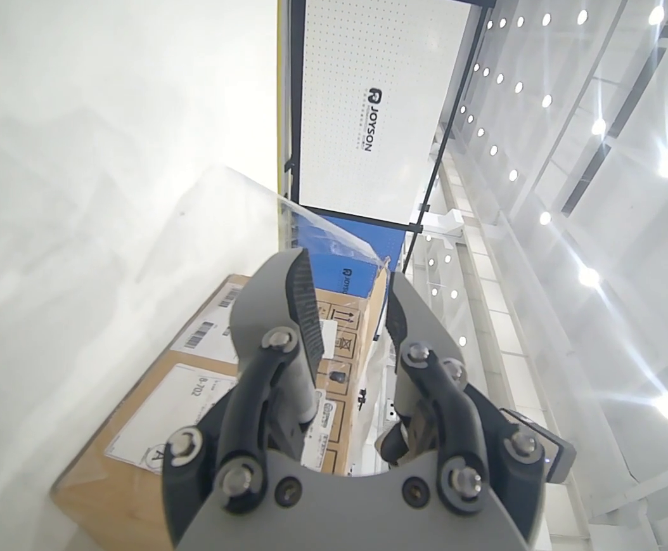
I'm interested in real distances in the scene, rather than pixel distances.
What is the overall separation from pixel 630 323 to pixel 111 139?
219.43 inches

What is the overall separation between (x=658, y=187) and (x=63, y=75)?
5718 millimetres

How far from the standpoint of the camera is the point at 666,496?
9.526 ft

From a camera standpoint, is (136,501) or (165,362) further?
(165,362)

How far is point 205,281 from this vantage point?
0.30 metres

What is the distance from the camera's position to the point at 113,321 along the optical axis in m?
0.20

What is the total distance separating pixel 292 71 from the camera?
77.42 inches

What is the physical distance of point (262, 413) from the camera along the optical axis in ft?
0.25

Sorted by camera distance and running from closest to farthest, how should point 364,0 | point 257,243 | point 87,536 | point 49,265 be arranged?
point 49,265 → point 87,536 → point 257,243 → point 364,0

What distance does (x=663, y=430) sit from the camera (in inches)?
122.62

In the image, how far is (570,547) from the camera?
3.58 m

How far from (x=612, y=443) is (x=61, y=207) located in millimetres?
5760

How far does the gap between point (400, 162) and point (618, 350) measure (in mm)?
4295

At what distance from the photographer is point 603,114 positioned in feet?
14.06

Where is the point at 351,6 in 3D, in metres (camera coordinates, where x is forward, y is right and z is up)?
(1.681, 0.092, 1.546)

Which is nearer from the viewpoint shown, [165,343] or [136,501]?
[136,501]

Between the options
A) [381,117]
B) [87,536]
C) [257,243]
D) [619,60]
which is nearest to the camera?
[87,536]

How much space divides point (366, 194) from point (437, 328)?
2.38 m

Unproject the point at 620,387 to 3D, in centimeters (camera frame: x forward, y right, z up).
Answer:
(371.7, 395.7, -156.2)

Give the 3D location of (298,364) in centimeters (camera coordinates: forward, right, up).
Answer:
(9.2, -1.0, -2.7)

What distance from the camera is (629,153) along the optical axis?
3953mm

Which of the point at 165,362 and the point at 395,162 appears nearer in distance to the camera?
the point at 165,362

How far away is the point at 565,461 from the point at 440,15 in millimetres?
2180
